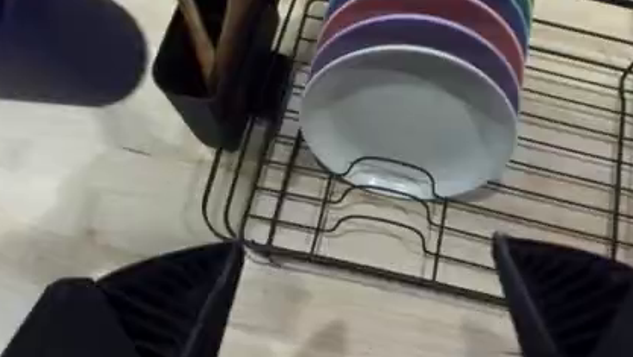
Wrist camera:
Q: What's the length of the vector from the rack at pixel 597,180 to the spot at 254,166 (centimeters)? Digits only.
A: 33.7
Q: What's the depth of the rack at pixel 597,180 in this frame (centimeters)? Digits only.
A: 53.2
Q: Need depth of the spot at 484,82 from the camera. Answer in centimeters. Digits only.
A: 39.5
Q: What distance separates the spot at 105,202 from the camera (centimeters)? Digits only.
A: 51.9
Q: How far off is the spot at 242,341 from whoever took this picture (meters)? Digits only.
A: 0.474
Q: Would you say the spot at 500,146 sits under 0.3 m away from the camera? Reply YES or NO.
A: NO
